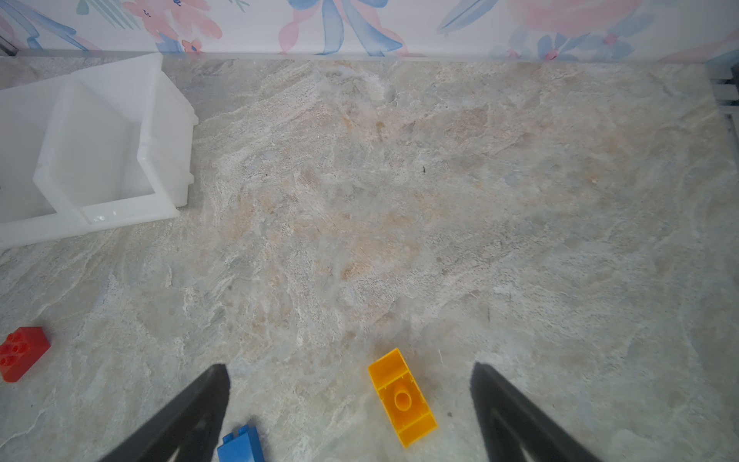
From the camera's view, does putting your hand on the left side of the yellow lego at (406, 408) and pushing move the yellow lego at (406, 408) toward the blue lego at (242, 448)?
Answer:
no
With the origin at the blue lego at (242, 448) and x increasing to the right in the image, is the yellow lego at (406, 408)'s x coordinate positive or negative?
Answer:
positive
